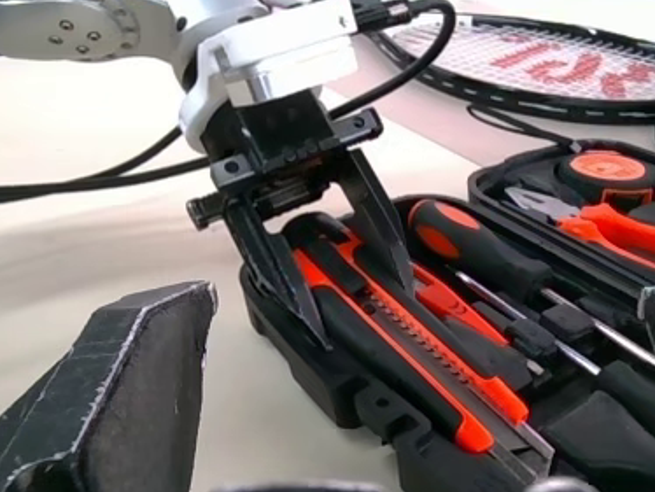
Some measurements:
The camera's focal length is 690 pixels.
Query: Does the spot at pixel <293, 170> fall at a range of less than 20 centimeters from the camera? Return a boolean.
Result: False
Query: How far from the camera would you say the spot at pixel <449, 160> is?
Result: 51.5 centimeters.
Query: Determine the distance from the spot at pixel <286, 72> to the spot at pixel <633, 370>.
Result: 18.0 centimeters.
